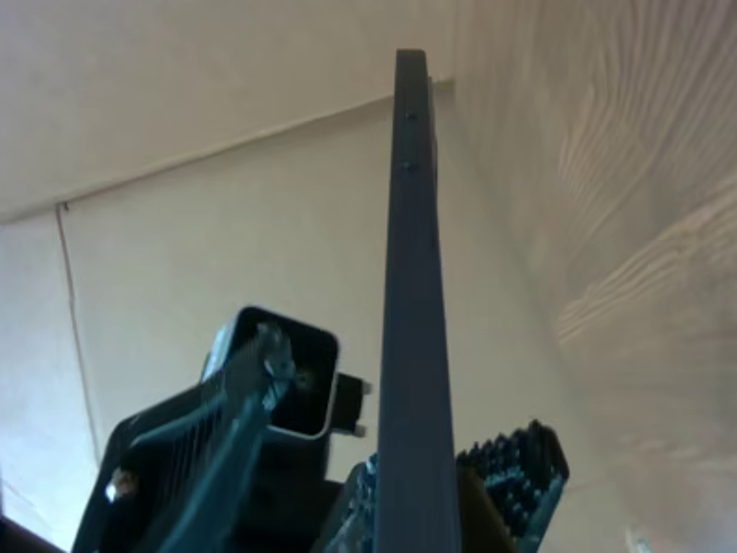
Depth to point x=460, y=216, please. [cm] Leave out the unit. 91.3
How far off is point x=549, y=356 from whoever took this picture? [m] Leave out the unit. 0.851
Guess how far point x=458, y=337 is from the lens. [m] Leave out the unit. 0.875
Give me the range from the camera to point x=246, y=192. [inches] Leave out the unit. 38.3
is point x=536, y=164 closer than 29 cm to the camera No.
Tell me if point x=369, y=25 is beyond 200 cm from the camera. No.
